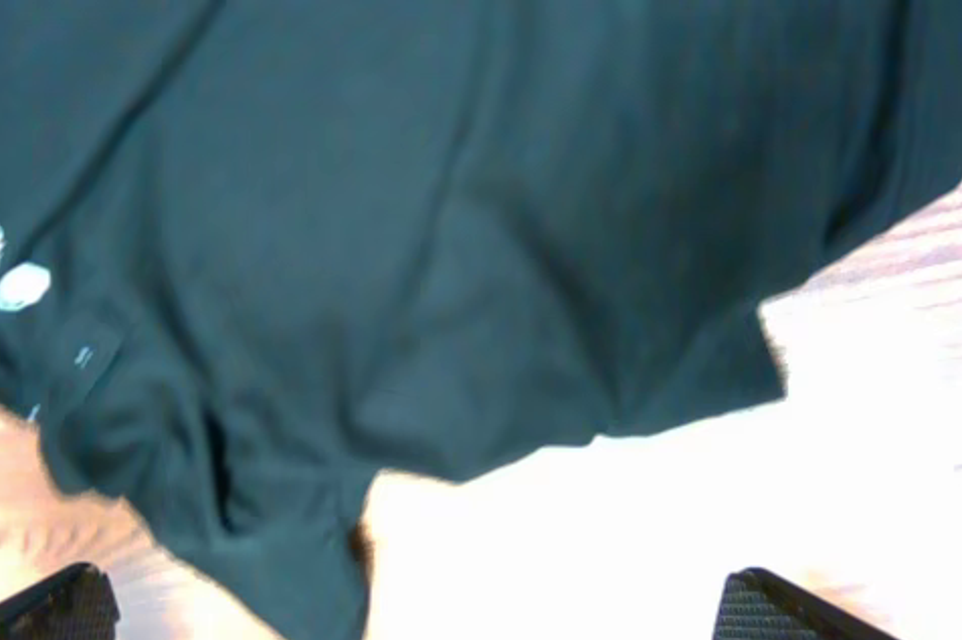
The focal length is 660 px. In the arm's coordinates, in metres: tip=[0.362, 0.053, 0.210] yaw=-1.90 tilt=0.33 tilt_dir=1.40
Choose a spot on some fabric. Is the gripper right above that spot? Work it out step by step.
Fabric: pixel (405, 231)
Spot straight below the gripper: (579, 223)
Gap right in the image ≈ -0.080 m
Gap up in the image ≈ -0.014 m
Image right, in the arm's axes = (cos(yaw), sin(yaw)) = (cos(-1.90), sin(-1.90)) = (-0.323, -0.946)
Image up, in the arm's axes = (-sin(yaw), cos(yaw)) = (0.946, -0.323)
Move = gap right × image right + gap up × image up = -0.080 × (-0.323, -0.946) + (-0.014) × (0.946, -0.323) = (0.013, 0.080) m
Goal = tip + move = (0.362, 0.053) + (0.013, 0.080) = (0.375, 0.133) m
Length of the move = √(0.013² + 0.080²) = 0.081 m
Lined up (within 0.02 m)? 0.081 ≥ 0.02, so no
